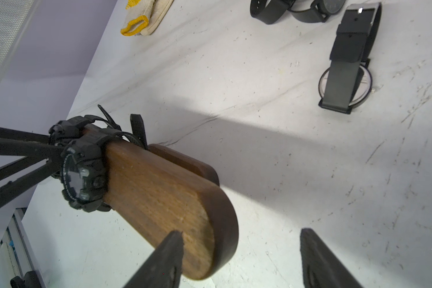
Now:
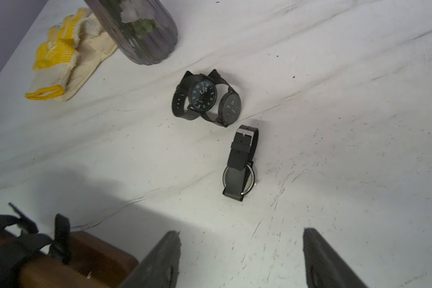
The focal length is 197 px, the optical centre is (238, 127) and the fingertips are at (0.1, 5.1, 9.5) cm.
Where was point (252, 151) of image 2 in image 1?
[370, 41]
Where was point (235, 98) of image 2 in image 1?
out of view
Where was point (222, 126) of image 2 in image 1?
[318, 21]
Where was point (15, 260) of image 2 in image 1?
[98, 138]
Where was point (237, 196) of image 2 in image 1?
[342, 108]
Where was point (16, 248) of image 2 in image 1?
[100, 132]
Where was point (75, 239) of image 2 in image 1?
[156, 149]
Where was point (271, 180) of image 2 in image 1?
[402, 85]
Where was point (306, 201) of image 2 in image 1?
out of view
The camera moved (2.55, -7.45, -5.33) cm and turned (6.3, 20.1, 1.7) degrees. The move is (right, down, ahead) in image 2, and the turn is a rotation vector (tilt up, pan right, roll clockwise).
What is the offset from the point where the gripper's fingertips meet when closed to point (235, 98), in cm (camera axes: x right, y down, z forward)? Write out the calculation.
Same point in image 1: out of view, so can't triangulate
Depth ~ 26.3 cm
Right of the camera ~ -0.5 cm
Down from the camera ~ -3.6 cm
From the fingertips = (right, down, depth) - fingertips = (-0.5, -3.6, 26.3) - (0.1, 5.1, 9.5) = (-0.6, -8.7, 16.8) cm
Between the fingers? no
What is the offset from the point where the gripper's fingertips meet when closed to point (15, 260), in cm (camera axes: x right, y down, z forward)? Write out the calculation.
Same point in image 1: (98, 138)
Lens distortion: small, but non-square pixels can throw off triangulation
Depth ~ 17.0 cm
Right of the camera ~ -19.3 cm
Down from the camera ~ 10.7 cm
From the fingertips = (right, down, depth) - fingertips = (-19.3, 10.7, 17.0) - (0.1, 5.1, 9.5) = (-19.4, 5.6, 7.5) cm
Between the fingers? no
